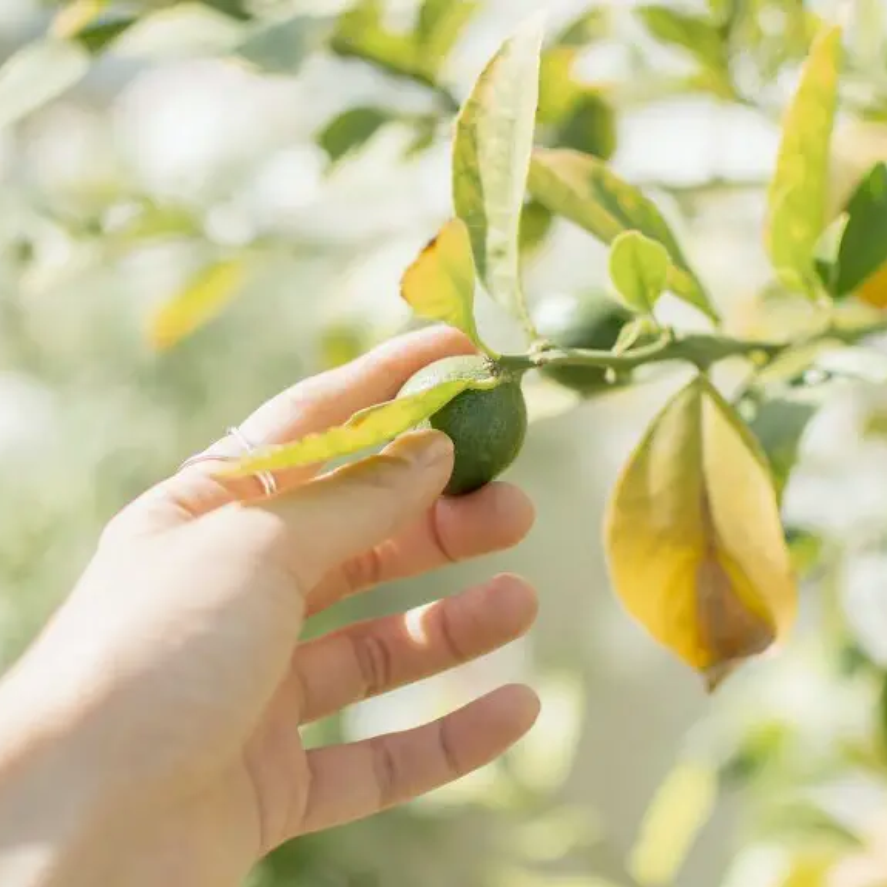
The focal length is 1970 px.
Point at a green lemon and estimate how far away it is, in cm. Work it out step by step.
Pixel: (475, 420)
Opposite edges: (455, 357), (494, 478)
Span in the image = √((494 - 455)² + (478 - 357)²) = 127 px
True span ≈ 2.9 cm
Distance = focal length × true span / span in the image = 1970 × 2.9 / 127 = 45.0 cm
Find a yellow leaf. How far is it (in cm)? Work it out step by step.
Pixel: (699, 537)
Opposite edges: (681, 392), (719, 684)
Span in the image = √((719 - 681)² + (684 - 392)²) = 294 px
True span ≈ 6.9 cm
Distance = focal length × true span / span in the image = 1970 × 6.9 / 294 = 46.2 cm
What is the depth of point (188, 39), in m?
0.54
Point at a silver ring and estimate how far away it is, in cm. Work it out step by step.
Pixel: (249, 449)
Opposite edges: (202, 451), (278, 483)
Span in the image = √((278 - 202)² + (483 - 451)²) = 82 px
True span ≈ 2.1 cm
Distance = focal length × true span / span in the image = 1970 × 2.1 / 82 = 50.5 cm
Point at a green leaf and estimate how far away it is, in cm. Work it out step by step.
Pixel: (497, 164)
Opposite edges: (491, 293), (512, 34)
Span in the image = √((512 - 491)² + (293 - 34)²) = 260 px
True span ≈ 5.6 cm
Distance = focal length × true span / span in the image = 1970 × 5.6 / 260 = 42.4 cm
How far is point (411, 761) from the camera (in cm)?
58.6
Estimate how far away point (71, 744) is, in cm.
45.9
